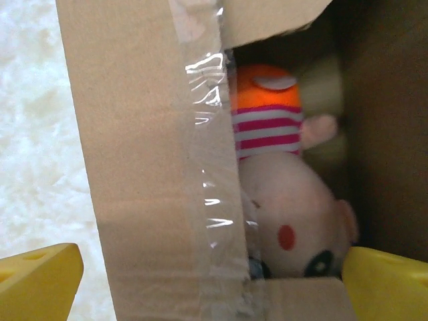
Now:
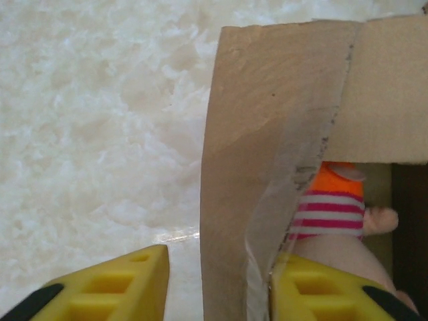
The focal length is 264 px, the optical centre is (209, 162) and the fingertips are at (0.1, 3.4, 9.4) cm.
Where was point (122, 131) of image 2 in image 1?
[70, 101]
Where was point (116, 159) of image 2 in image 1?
[70, 130]
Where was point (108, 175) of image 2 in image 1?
[64, 147]
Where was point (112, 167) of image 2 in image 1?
[68, 138]
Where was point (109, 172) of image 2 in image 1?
[65, 143]
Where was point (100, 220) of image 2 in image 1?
[63, 190]
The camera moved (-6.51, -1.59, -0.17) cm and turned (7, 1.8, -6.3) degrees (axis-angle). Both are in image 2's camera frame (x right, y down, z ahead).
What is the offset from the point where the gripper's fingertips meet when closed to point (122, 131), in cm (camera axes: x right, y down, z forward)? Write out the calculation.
Match in image 1: (70, 101)
Lens distortion: small
Without the rotation = (70, 101) rotated by (-7, -1.8, 6.3) degrees = (69, 118)
Shift in x = 69 - 122 = -53 px
Pixels from centre = 69 - 209 = -140 px
Depth = (focal length * move right - pixels from centre * move ahead) / shift = (264 * (-6.51) - (-140) * (-0.17)) / (-53) = (-1718.64 - 23.8) / (-53) = -1742.44 / (-53) = 32.9 cm
Right of the camera = (x - centre x) * depth / focal length = (122 - 209) * 32.9 / 264 = -10.8 cm
Down from the camera = (y - centre y) * depth / focal length = (131 - 162) * 32.9 / 264 = -3.9 cm
From the fingertips = (right, down, depth) - fingertips = (-10.8, -3.9, 32.9) - (0.1, 3.4, 9.4) = (-10.9, -7.3, 23.5) cm
Between the fingers? no
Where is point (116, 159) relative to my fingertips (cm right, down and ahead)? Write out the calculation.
Match in image 1: (70, 130)
Lens distortion: small
Without the rotation = (70, 130) rotated by (-7, -1.8, 6.3) degrees = (63, 147)
Shift in x = 63 - 116 = -53 px
Pixels from centre = 63 - 209 = -146 px
Depth = (focal length * move right - pixels from centre * move ahead) / shift = (264 * (-6.51) - (-146) * (-0.17)) / (-53) = (-1718.64 - 24.82) / (-53) = -1743.46 / (-53) = 32.9 cm
Right of the camera = (x - centre x) * depth / focal length = (116 - 209) * 32.9 / 264 = -11.6 cm
Down from the camera = (y - centre y) * depth / focal length = (159 - 162) * 32.9 / 264 = -0.4 cm
From the fingertips = (right, down, depth) - fingertips = (-11.6, -0.4, 32.9) - (0.1, 3.4, 9.4) = (-11.7, -3.8, 23.5) cm
Between the fingers? no
